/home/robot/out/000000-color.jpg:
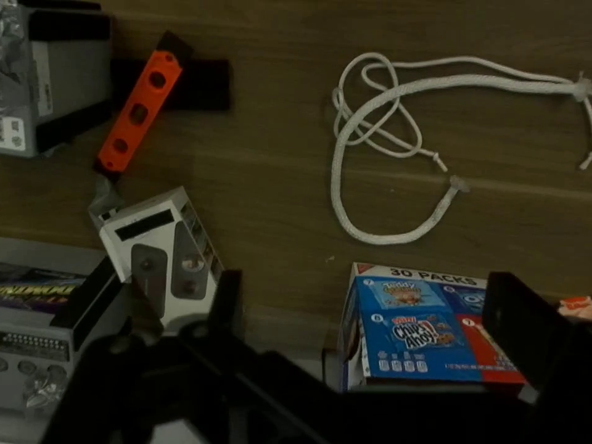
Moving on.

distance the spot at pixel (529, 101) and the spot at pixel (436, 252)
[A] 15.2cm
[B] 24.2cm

[B]

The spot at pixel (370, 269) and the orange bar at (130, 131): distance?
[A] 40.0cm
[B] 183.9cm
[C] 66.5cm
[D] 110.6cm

[A]

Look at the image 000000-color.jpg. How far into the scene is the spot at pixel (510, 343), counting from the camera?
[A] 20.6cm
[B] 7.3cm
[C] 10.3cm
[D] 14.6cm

[D]

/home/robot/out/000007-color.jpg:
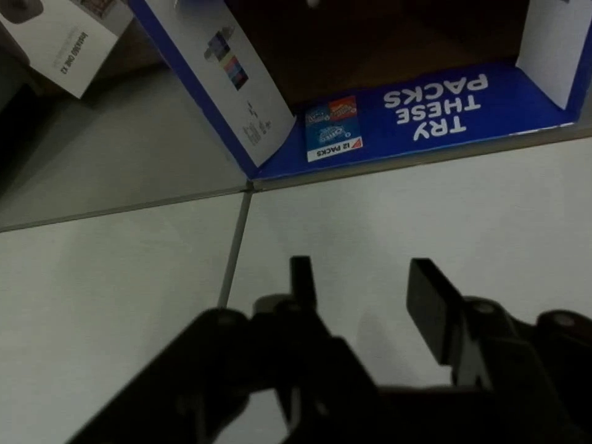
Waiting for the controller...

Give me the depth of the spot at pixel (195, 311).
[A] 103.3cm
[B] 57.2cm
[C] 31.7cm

[C]

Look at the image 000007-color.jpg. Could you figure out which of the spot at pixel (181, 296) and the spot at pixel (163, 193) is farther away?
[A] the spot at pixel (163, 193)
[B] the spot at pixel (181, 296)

[A]

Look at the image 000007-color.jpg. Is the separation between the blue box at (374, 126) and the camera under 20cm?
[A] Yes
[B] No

[B]

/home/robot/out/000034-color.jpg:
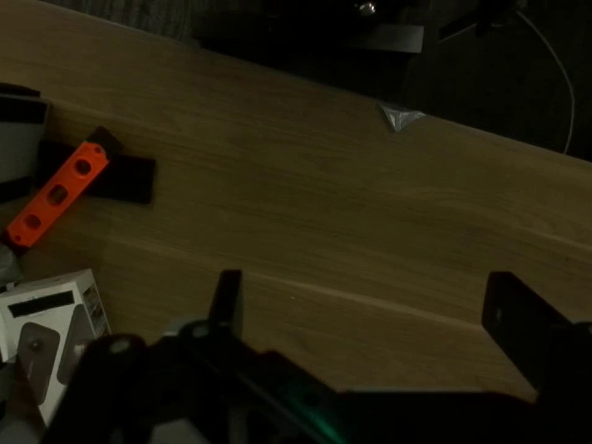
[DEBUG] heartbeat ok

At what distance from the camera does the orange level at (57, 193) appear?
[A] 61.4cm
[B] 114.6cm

[A]

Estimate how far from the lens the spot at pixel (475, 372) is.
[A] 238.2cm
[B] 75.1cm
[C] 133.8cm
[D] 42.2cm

[B]

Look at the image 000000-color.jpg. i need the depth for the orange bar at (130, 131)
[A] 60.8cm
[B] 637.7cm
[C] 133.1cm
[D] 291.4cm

[A]

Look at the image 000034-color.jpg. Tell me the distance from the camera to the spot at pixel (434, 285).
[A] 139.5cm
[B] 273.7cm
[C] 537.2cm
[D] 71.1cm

[D]

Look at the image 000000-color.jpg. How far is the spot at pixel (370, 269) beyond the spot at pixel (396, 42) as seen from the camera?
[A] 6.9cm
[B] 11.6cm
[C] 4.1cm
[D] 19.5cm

[B]

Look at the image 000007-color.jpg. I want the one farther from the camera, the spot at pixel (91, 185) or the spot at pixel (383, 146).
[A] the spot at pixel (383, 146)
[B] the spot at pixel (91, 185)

[B]

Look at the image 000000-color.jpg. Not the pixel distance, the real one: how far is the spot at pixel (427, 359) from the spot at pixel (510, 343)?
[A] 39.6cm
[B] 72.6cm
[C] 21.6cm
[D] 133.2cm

[A]

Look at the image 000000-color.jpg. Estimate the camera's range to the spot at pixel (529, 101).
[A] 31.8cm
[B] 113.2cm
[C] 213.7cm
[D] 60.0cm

[D]

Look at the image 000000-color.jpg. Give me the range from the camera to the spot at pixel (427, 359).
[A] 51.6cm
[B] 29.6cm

[A]

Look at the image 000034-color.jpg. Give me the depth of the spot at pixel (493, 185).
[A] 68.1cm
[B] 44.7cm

[A]

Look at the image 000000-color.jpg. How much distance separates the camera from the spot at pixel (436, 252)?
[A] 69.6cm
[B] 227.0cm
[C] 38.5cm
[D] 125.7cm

[A]

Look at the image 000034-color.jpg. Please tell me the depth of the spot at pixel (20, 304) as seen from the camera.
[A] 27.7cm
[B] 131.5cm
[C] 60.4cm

[C]

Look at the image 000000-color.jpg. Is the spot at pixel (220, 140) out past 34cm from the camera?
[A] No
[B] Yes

[B]

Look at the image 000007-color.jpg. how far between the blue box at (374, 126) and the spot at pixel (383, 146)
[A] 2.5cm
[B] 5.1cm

[A]

